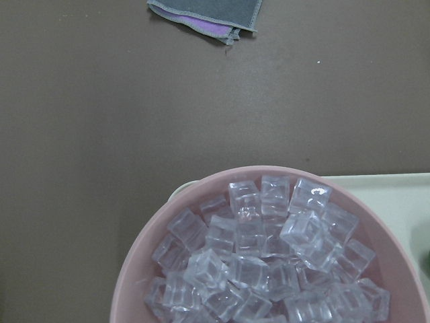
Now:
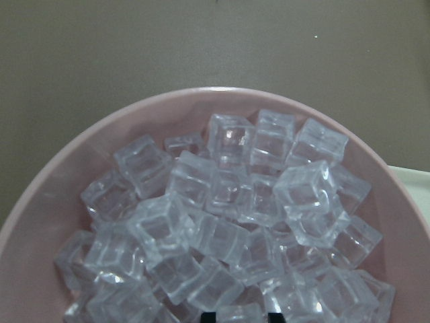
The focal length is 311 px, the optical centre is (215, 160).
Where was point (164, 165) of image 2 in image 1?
[201, 227]
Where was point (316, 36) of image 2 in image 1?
[318, 62]
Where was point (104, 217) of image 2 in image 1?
[169, 268]
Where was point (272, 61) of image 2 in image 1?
[281, 97]
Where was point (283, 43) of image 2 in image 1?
[289, 77]
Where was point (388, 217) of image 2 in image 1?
[375, 240]
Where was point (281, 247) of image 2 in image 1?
[297, 269]
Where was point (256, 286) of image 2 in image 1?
[283, 301]
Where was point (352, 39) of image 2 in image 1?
[354, 54]
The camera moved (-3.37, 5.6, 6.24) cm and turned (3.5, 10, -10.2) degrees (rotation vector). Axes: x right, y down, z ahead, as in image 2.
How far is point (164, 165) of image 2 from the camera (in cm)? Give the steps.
In image 1: (201, 227)
Lens distortion: small
Without the rotation = (201, 227) rotated by (-3.5, -10, 10.2) degrees = (131, 241)
Shift in y = 241 − 165 = 76 px
Pixels from centre = 241 − 160 = 81 px
Depth = (focal length × move down − pixels from centre × move ahead) ÷ shift = (311 × 5.6 − 81 × 6.24) ÷ 76 = (1741.6 − 505.44) ÷ 76 = 1236.16 ÷ 76 = 16.3 cm
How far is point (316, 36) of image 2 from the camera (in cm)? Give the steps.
In image 1: (318, 62)
Lens distortion: small
Without the rotation = (318, 62) rotated by (-3.5, -10, 10.2) degrees = (273, 100)
Shift in y = 100 − 36 = 64 px
Pixels from centre = 100 − 160 = -60 px
Depth = (focal length × move down − pixels from centre × move ahead) ÷ shift = (311 × 5.6 − (-60) × 6.24) ÷ 64 = (1741.6 − (-374.4)) ÷ 64 = 2116 ÷ 64 = 33.1 cm
